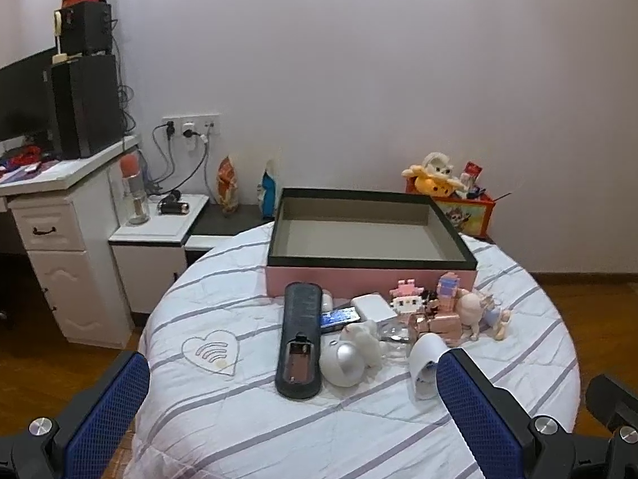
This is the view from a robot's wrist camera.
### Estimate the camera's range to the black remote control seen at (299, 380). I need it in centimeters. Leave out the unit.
32.2

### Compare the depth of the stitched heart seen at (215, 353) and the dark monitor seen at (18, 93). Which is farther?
dark monitor

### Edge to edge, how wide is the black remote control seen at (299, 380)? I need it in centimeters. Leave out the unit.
4.1

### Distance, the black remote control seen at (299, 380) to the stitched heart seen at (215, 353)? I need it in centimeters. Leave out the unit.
10.0

